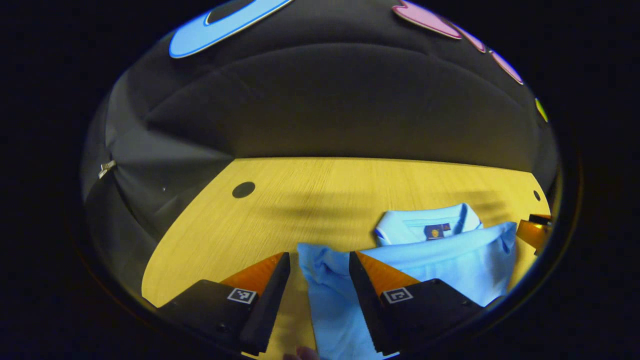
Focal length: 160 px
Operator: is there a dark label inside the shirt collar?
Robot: yes, there is
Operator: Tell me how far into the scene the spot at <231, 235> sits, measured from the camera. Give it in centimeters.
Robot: 20.8
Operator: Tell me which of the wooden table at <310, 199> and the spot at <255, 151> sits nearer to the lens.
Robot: wooden table at <310, 199>
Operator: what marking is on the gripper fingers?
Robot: black and white square tags
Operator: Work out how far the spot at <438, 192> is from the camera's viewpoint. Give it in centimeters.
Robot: 22.2
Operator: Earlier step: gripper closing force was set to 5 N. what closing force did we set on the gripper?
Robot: The gripper closing force was set to 5 N.
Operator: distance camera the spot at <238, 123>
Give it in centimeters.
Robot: 26.8
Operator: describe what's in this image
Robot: A fisheye view of a light blue collared shirt lying on a wooden table, with black and orange gripper fingers in front and a black fabric backdrop behind.
